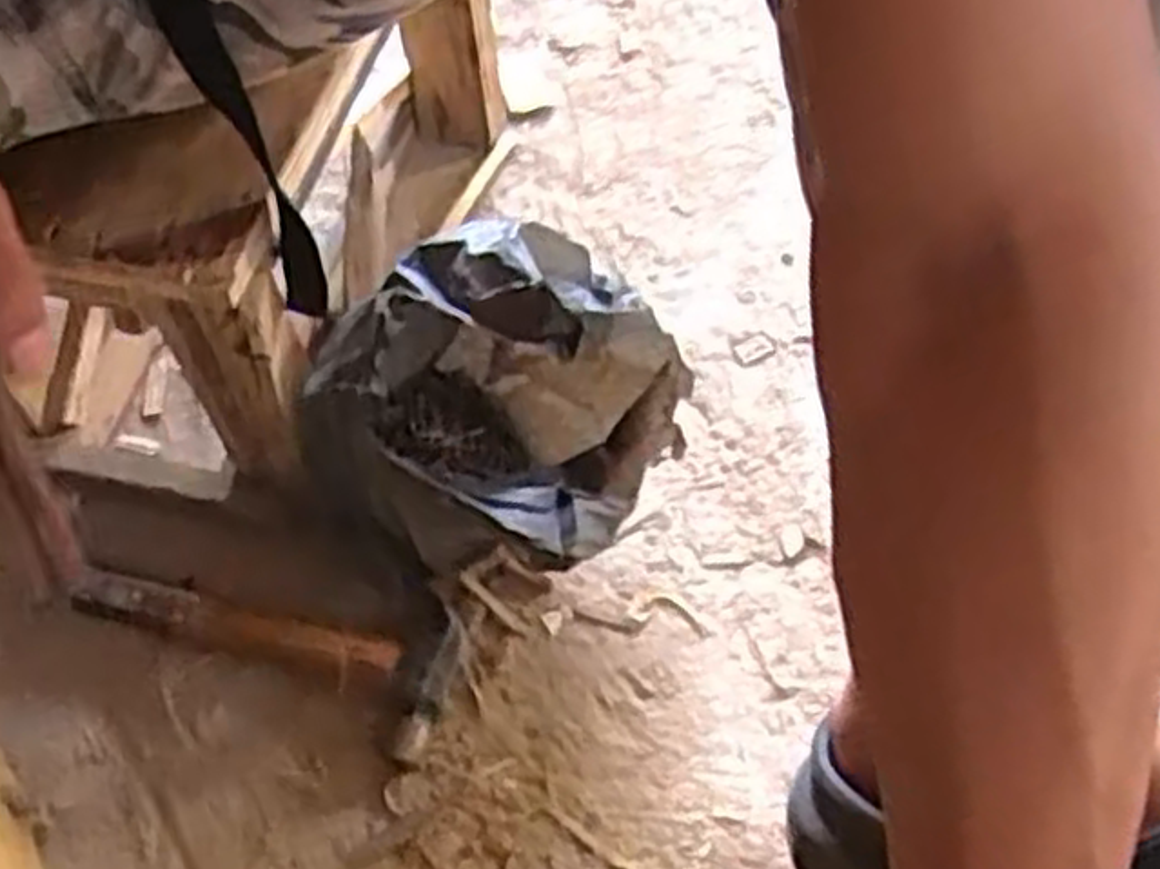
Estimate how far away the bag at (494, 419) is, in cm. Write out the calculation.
Opposite edges: (590, 253), (392, 549)
True span ~ 17.8 cm
Apparent span = sqrt((590 - 392)**2 + (549 - 253)**2) = 356 px
Focal length ~ 1270 px
Distance from the camera = focal length * true span / apparent span = 1270 * 17.8 / 356 = 63.5 cm
